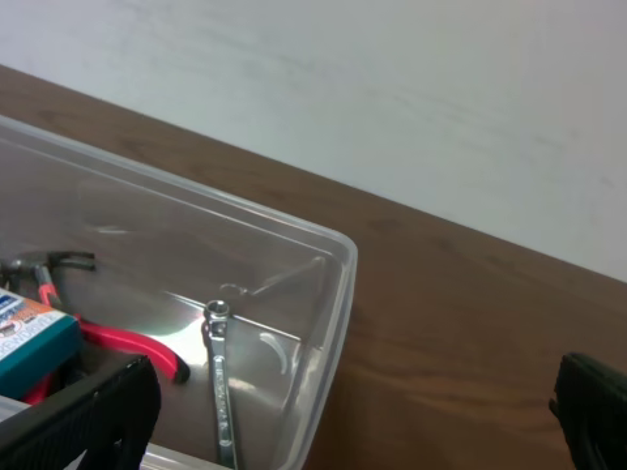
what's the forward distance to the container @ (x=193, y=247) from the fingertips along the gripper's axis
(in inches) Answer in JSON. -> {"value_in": 8.3}
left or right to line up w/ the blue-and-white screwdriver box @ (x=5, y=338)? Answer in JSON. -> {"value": "left"}
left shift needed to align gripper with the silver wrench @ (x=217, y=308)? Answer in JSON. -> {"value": true}
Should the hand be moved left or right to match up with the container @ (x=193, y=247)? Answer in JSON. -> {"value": "left"}
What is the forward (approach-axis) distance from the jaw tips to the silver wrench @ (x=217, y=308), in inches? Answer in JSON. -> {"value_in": 8.2}
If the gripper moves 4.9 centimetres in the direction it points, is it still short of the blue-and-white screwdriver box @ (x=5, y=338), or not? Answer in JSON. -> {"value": true}
